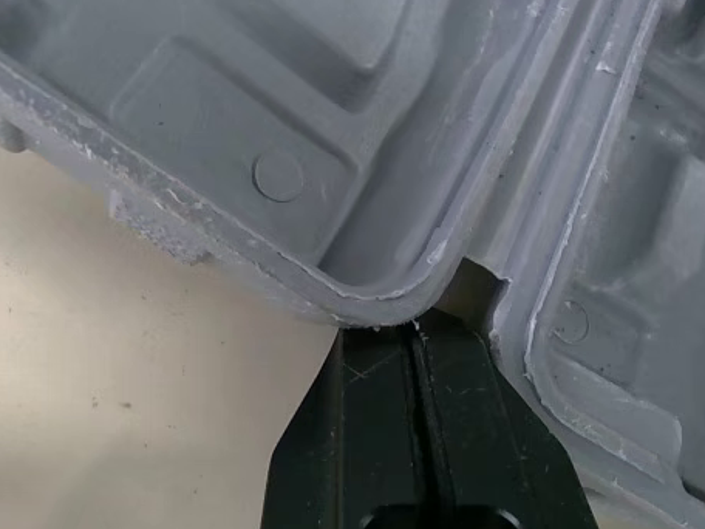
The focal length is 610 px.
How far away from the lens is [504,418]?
0.217 ft

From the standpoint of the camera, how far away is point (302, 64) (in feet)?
0.315

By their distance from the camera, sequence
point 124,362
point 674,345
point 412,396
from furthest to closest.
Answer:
1. point 674,345
2. point 124,362
3. point 412,396

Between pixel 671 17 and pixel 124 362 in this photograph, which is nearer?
pixel 124 362

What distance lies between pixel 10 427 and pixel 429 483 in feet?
0.201

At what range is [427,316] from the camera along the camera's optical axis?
85 mm

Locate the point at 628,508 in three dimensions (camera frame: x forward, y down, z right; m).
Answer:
(0.083, 0.034, 0.038)

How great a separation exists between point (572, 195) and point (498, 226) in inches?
0.55

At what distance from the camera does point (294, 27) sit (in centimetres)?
9.7

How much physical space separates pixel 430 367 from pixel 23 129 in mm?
53

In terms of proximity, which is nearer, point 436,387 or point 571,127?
point 436,387

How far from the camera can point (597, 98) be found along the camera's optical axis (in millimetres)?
98

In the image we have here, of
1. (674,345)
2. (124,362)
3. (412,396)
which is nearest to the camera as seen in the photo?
(412,396)

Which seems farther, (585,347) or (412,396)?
(585,347)

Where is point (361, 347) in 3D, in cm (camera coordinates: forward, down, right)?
(7.7, 1.0, 0.1)

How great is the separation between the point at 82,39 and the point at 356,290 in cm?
5.0

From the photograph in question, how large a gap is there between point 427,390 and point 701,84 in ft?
0.328

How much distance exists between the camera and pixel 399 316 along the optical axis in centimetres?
7.6

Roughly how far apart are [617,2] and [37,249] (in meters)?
0.104

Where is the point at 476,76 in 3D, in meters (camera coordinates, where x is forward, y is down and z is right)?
(0.100, -0.031, 0.020)

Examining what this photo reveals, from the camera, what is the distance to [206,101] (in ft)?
0.284

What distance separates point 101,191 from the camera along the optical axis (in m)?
0.069

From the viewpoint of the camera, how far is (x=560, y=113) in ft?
0.316
